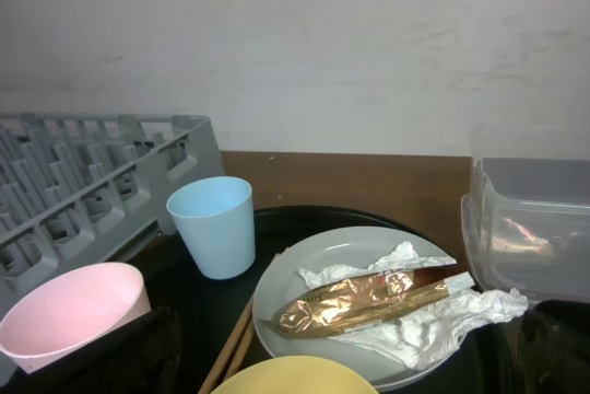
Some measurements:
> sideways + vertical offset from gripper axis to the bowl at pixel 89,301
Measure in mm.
Move the gripper 183 mm left and 100 mm down.
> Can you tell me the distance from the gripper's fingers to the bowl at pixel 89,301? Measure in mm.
Looks like 241 mm.
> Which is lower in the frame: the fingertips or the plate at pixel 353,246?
In the frame, the fingertips appear lower than the plate at pixel 353,246.
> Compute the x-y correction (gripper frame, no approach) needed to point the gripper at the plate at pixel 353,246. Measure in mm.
Move 6 mm right and 137 mm down.
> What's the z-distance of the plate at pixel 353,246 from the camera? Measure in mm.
It's 383 mm away.
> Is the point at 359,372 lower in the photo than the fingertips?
Yes.
